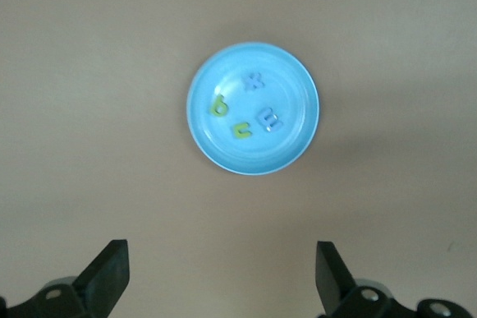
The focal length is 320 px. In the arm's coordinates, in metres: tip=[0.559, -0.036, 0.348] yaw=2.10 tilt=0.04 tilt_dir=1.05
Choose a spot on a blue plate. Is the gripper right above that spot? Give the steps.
Blue plate: at (253, 107)
Spot straight below the gripper: (231, 150)
Error right in the picture ≈ 0.035 m
Error up in the picture ≈ 0.068 m
Picture right, in the arm's axes = (cos(yaw), sin(yaw)) = (cos(2.10), sin(2.10)) = (-0.505, 0.863)
Picture up, in the arm's axes = (-sin(yaw), cos(yaw)) = (-0.863, -0.505)
Move = error right × picture right + error up × picture up = 0.035 × (-0.505, 0.863) + 0.068 × (-0.863, -0.505) = (-0.076, -0.004) m
Goal = tip + move = (0.559, -0.036) + (-0.076, -0.004) = (0.483, -0.040) m
Distance to move = √((-0.076)² + (-0.004)²) = 0.076 m
Lined up (within 0.02 m)? 0.076 ≥ 0.02, so no
